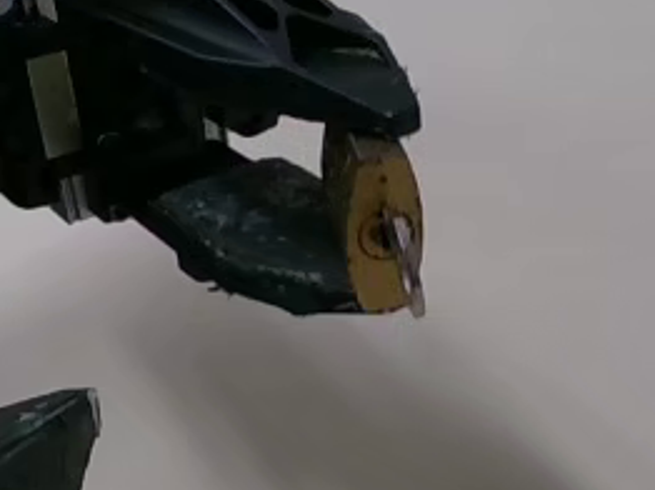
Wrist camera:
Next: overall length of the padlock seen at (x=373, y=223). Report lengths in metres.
0.026 metres.
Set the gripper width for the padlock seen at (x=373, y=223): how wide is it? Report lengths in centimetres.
1.2 centimetres.
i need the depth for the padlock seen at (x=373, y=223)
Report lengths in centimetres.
14.1 centimetres.
